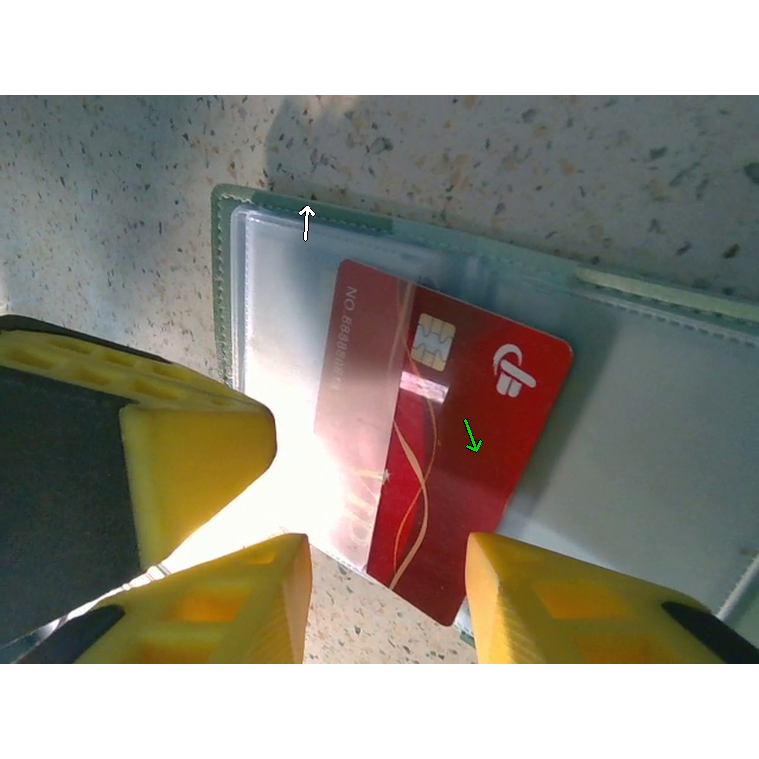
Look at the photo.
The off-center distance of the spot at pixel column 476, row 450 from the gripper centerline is 1.9 centimetres right.
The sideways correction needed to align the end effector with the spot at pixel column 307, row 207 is 2.1 centimetres left.
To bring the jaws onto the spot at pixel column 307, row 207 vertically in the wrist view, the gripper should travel 6.0 centimetres up.
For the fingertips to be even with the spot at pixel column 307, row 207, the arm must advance 6.0 centimetres.
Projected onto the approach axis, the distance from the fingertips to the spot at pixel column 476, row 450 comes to 1.6 centimetres.
